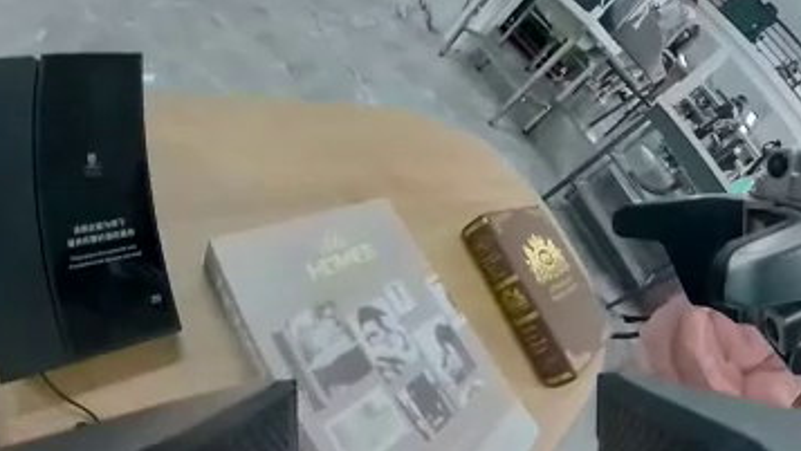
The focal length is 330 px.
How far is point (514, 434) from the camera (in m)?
0.259
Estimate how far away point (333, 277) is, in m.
0.248
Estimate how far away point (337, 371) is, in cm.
21.0
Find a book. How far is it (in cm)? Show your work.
Position in the image: (537, 281)
Edge pixels: (499, 212), (584, 366)
Size in pixels = sqrt((584 - 499)**2 + (366 - 212)**2) = 176 px
Actual size ~ 21.2 cm
Depth = focal length * actual size / size in pixels = 330 * 21.2 / 176 = 39.8 cm
